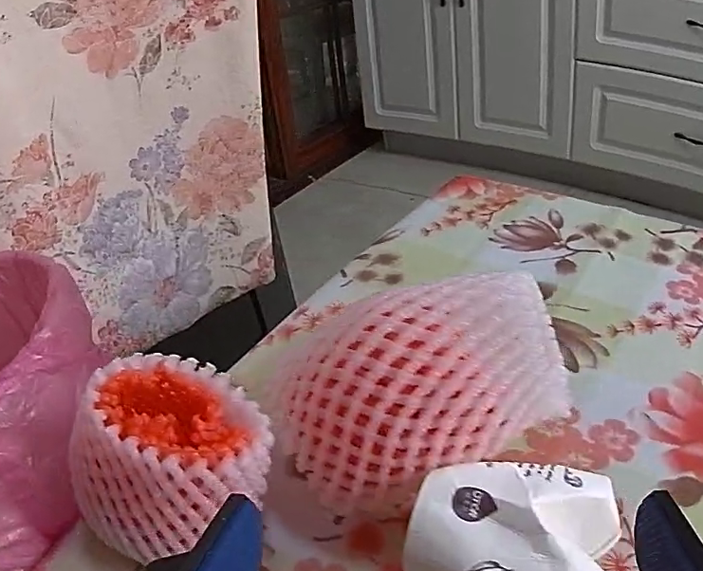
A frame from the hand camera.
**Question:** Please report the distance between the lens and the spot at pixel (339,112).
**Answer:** 222.1 centimeters

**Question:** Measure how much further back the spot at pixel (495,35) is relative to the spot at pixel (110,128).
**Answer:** 104.5 centimeters

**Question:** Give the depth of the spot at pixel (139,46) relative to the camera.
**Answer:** 52.9 centimeters

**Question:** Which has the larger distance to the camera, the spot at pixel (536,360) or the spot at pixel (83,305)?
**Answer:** the spot at pixel (83,305)

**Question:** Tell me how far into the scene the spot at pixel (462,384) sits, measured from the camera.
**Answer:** 19.6 centimeters

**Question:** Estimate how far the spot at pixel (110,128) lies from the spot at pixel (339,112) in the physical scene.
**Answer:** 177.3 centimeters

